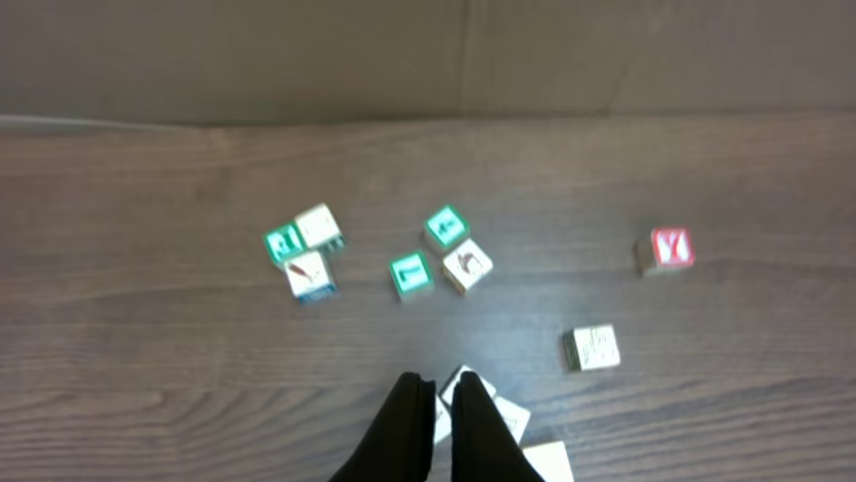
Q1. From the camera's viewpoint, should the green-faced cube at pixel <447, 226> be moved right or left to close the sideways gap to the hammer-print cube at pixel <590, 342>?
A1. Right

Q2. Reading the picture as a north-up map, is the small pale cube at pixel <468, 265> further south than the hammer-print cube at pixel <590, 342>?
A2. No

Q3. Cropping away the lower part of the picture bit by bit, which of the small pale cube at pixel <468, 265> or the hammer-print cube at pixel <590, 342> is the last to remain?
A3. The small pale cube

